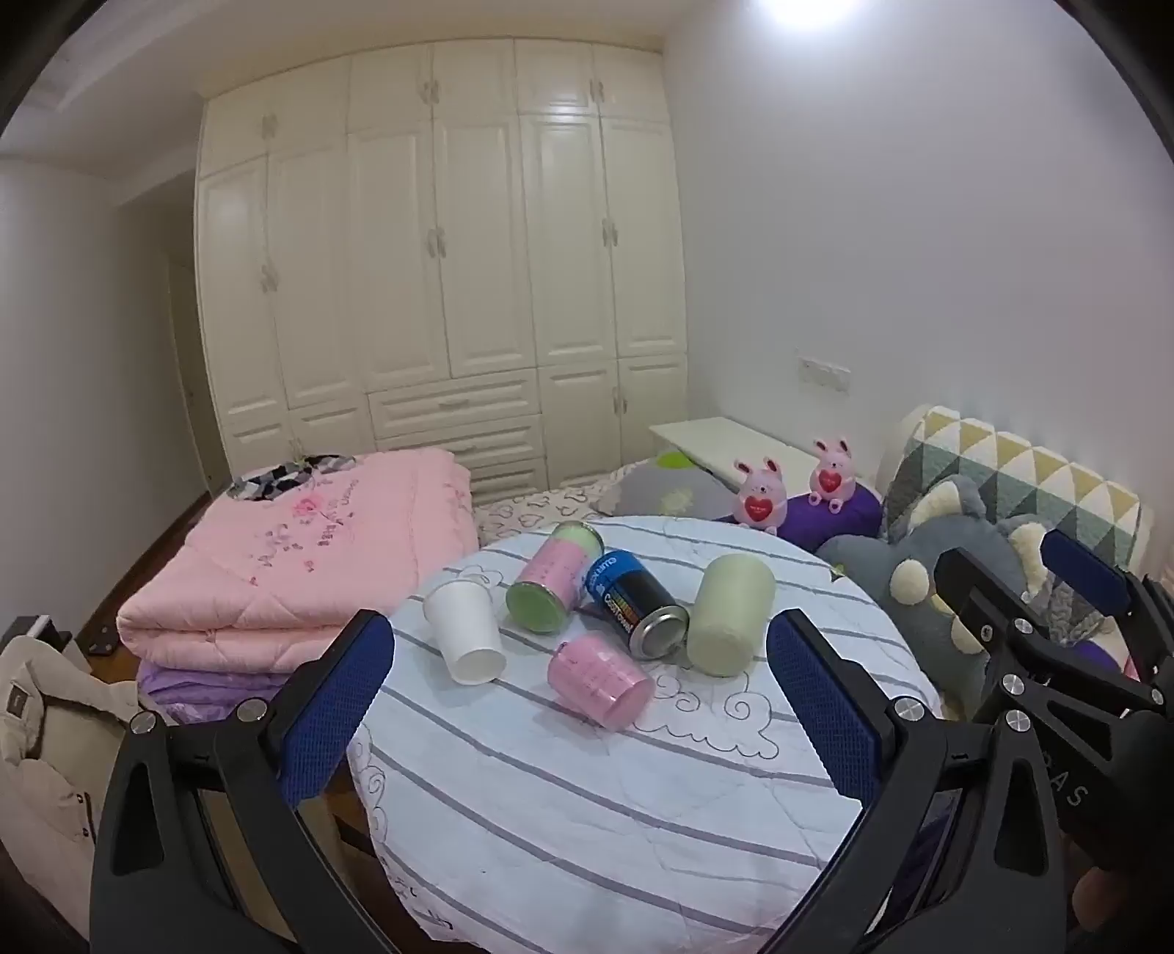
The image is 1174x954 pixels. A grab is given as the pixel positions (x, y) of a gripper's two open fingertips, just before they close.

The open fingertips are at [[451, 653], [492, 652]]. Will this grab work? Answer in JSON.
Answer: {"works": false, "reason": "too_narrow"}

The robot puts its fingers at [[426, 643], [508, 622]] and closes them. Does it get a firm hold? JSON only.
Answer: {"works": true}

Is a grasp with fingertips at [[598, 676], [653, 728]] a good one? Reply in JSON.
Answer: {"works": false, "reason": "finger_hits_object"}

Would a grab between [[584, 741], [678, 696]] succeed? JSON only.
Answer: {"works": false, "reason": "slips"}

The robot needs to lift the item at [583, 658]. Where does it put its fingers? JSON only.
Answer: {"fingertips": [[569, 718], [663, 677]]}

